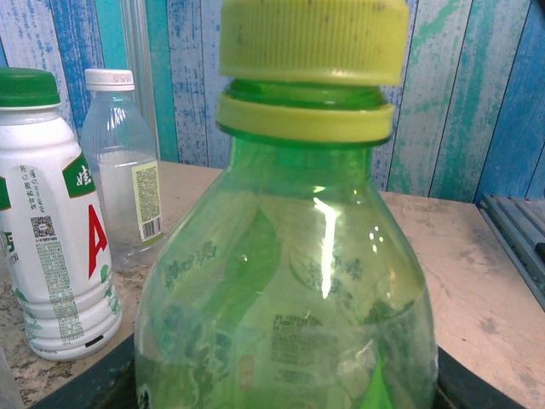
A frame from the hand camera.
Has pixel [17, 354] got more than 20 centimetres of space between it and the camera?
Yep
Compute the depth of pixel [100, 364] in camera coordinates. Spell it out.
Seven centimetres
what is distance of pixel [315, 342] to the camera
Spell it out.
Five centimetres
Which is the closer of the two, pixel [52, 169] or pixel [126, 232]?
Pixel [52, 169]
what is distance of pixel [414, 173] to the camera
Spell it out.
Sixty-five centimetres
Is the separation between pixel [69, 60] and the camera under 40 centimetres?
Nope
